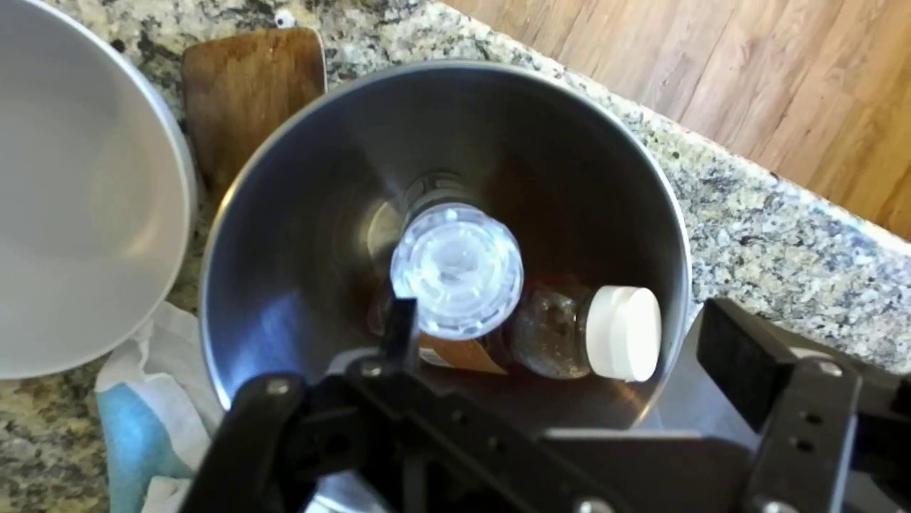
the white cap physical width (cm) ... 3.4
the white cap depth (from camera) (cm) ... 21.2
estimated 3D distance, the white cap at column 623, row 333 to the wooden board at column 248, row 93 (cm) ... 22.2
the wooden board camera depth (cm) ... 27.5
